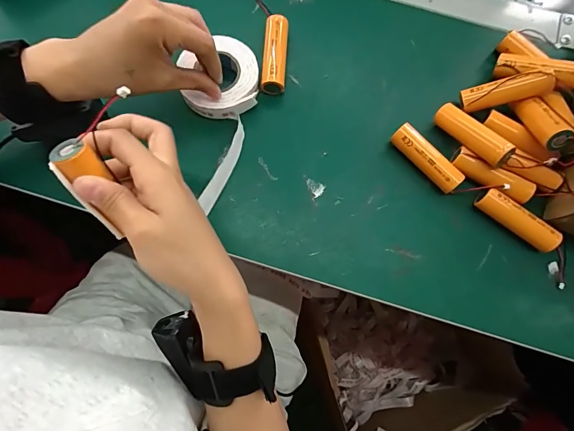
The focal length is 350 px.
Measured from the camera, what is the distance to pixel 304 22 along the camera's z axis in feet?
1.189

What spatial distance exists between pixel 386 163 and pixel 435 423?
1.991 ft

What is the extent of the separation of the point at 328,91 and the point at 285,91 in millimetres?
42

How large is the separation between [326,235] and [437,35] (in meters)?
0.240

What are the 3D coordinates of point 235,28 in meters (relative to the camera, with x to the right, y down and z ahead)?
(-0.053, -0.194, 0.370)

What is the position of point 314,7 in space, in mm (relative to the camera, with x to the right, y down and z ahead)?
(28, -213, 365)

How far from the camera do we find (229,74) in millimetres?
343

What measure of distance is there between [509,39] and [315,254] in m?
0.278

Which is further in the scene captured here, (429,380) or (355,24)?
(429,380)

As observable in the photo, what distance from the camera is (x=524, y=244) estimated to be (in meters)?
0.311

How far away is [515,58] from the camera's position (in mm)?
328

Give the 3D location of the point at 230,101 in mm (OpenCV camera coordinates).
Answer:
(-51, -101, 317)

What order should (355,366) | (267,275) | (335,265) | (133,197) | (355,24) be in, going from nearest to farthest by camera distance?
(133,197)
(335,265)
(355,24)
(267,275)
(355,366)

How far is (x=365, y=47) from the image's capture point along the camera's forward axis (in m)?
0.354

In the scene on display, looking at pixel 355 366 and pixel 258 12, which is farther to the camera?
pixel 355 366

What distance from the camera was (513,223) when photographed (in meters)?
0.303

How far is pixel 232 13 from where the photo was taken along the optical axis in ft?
1.216

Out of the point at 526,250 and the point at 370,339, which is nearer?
the point at 526,250

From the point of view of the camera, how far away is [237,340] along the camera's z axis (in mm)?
234

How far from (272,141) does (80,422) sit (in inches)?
9.91

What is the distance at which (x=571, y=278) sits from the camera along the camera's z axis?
0.306 metres

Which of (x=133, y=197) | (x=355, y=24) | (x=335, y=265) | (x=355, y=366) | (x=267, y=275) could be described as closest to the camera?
(x=133, y=197)

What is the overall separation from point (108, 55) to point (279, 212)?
0.175 m
